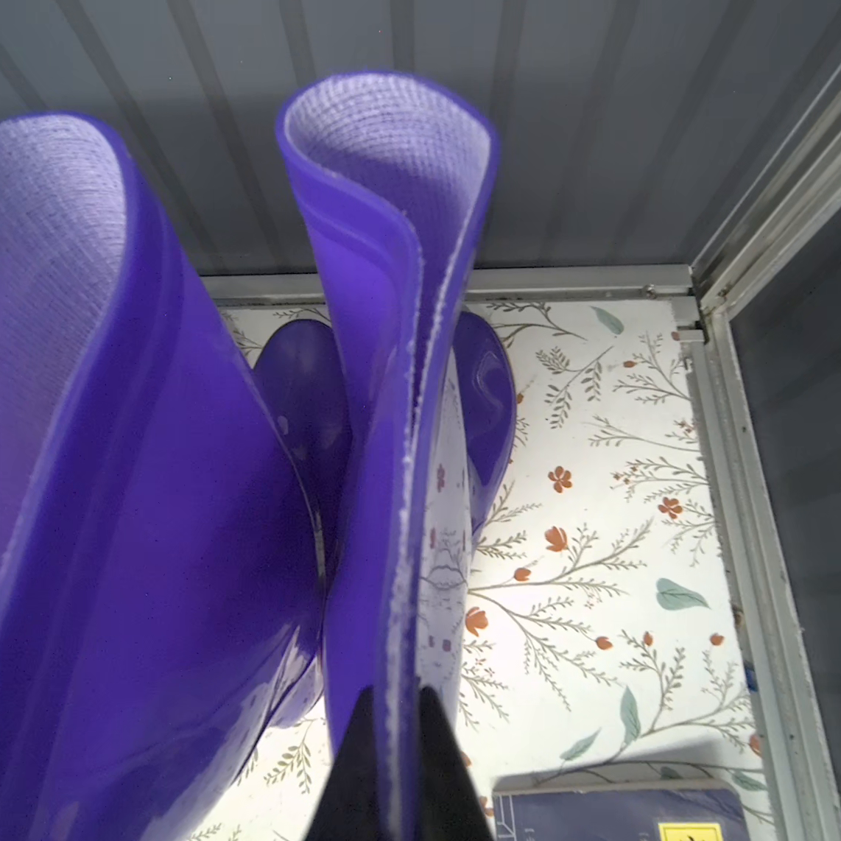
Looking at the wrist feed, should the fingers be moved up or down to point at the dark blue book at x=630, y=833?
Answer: down
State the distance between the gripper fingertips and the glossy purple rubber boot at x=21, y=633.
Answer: 0.07m
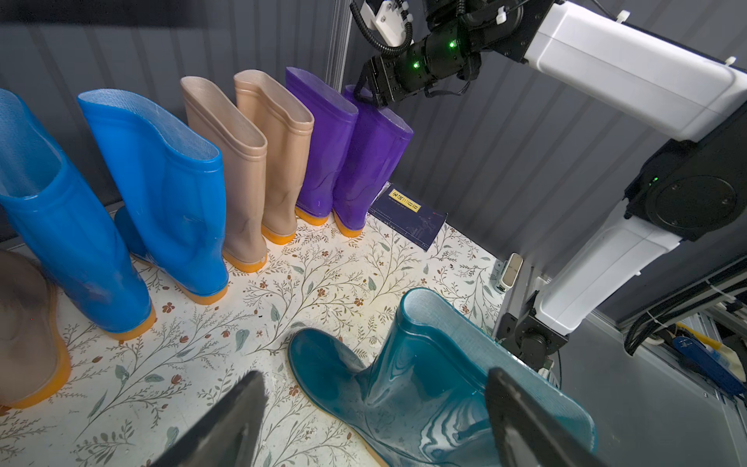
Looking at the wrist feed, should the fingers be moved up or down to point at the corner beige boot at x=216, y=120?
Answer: up
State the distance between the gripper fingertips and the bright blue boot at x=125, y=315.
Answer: 0.41m
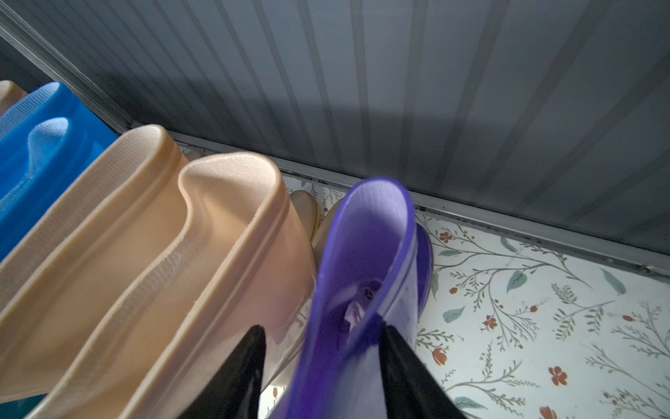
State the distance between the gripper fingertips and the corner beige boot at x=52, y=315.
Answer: 0.15m
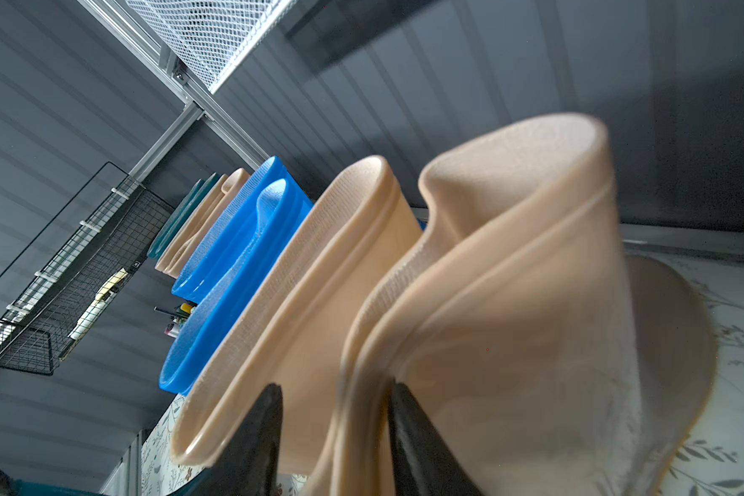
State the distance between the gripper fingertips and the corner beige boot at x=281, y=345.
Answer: 0.05m
